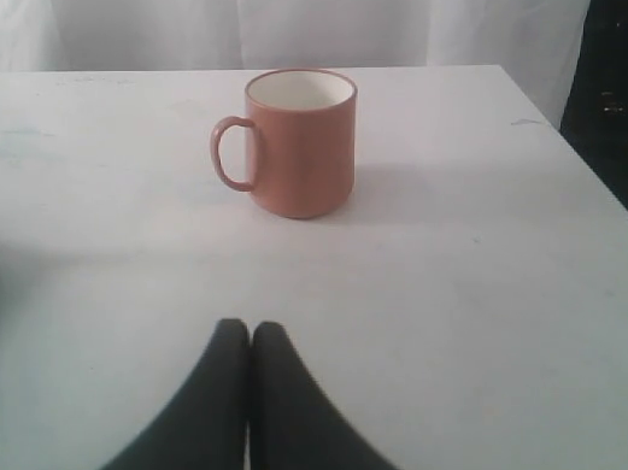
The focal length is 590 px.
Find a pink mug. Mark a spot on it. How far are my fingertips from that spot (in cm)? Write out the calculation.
Where the fingertips would meet: pixel (246, 365), depth ≈ 12.0 cm
Pink mug: pixel (300, 123), depth ≈ 40.7 cm
Forward = object depth - fingertip depth = 40.7 - 12.0 = 28.7 cm
Right of the fingertips ≈ 3.6 cm
Down from the fingertips ≈ -8.9 cm
Straight-line distance = √(forward² + right² + down²) = √(28.7² + 3.6² + (-8.9)²) = 30.3 cm
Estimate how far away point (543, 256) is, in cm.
40.4
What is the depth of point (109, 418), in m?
0.31
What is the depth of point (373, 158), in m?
0.53
